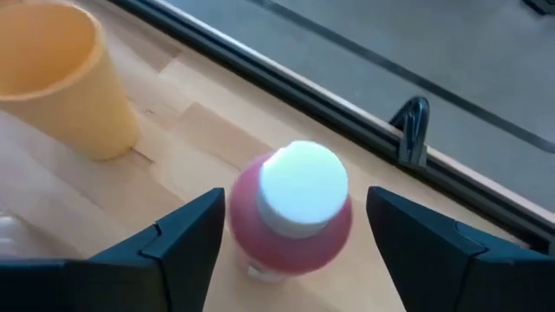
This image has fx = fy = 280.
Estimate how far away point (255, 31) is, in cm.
154.4
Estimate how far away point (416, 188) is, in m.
0.27
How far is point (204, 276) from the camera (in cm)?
8.4
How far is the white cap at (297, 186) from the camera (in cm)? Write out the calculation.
Real size ≈ 2.6 cm
Edge pixels: (270, 158), (330, 219)
Size in the image = sqrt((330 - 270)^2 + (219 - 158)^2) = 86 px
Distance = focal length * real size / size in the image = 280 * 2.6 / 86 = 8.5 cm
